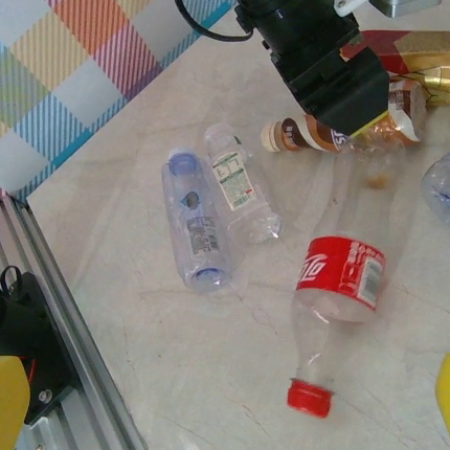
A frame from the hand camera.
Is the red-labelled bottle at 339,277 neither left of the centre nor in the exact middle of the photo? Yes.
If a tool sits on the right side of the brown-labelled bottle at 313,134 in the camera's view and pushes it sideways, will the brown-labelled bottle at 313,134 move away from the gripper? No.
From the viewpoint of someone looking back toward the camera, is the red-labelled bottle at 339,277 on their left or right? Left.
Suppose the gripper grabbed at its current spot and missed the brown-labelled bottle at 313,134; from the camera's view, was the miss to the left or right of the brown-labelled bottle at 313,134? Left.
